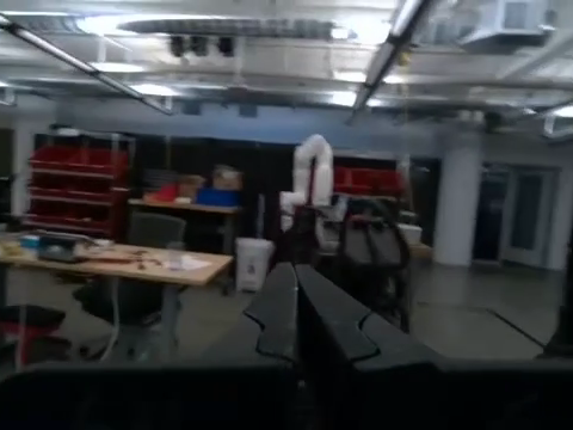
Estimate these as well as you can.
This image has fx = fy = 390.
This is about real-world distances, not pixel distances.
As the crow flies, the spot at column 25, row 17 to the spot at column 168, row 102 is 6.1 feet.
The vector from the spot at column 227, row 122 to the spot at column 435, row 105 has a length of 8.6 feet.
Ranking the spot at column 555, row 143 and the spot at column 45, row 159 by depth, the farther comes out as the spot at column 555, row 143.
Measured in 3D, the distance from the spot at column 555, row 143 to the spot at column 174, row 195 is 16.6 feet.
